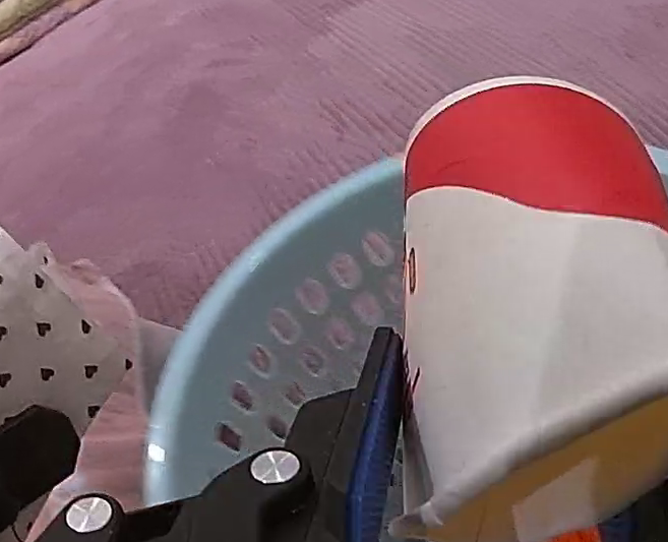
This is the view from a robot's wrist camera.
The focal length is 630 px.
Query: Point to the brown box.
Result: not found
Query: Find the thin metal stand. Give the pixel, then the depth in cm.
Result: not found
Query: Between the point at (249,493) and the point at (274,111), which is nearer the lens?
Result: point at (249,493)
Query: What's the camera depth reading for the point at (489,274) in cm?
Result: 8.3
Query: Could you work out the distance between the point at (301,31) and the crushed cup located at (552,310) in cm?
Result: 80.2
